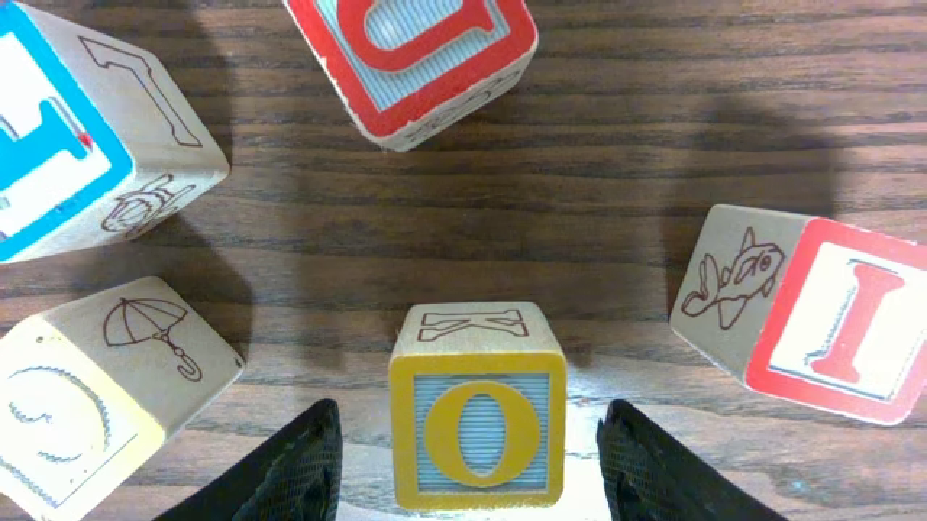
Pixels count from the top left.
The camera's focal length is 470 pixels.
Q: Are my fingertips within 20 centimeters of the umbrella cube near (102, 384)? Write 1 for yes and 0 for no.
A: 1
